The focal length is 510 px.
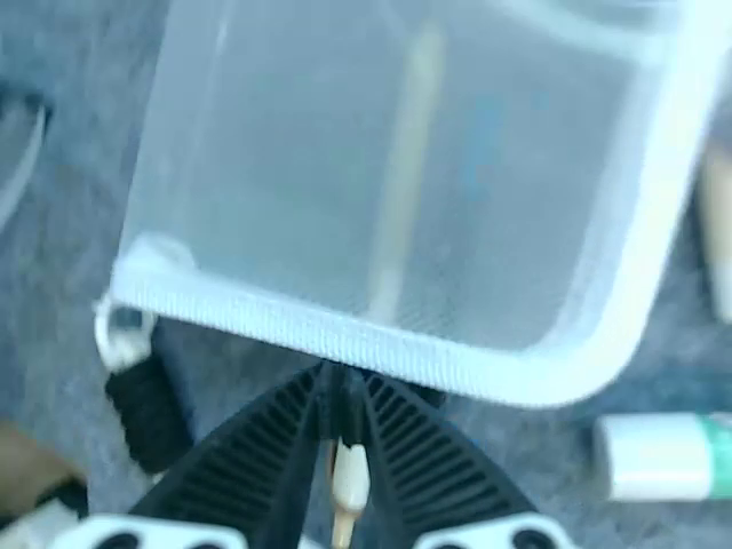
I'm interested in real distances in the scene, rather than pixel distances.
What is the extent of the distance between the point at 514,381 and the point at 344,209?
2.61 inches

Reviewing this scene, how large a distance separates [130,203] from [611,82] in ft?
0.470

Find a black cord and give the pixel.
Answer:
(143, 412)

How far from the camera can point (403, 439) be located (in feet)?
0.322

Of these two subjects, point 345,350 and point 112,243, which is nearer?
point 345,350

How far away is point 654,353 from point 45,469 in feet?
0.623

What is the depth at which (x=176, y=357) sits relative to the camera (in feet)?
0.525

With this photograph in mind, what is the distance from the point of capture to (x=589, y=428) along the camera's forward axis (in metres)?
0.139

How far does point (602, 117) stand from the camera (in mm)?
136

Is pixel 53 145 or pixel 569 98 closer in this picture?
pixel 569 98

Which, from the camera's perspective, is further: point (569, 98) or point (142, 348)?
point (142, 348)

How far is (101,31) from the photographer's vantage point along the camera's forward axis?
0.160 m

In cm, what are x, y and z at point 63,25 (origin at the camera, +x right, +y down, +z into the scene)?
(-10.0, -7.9, 16.3)

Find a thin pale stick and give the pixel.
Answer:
[349, 480]

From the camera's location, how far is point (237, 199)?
0.155 metres

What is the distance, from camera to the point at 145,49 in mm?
158

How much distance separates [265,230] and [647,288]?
0.106m

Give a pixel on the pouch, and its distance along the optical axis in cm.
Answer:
(400, 193), 14.6 cm

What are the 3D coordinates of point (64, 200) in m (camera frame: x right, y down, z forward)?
(-0.100, -0.024, 0.165)

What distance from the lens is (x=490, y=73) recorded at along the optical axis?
14.1 centimetres
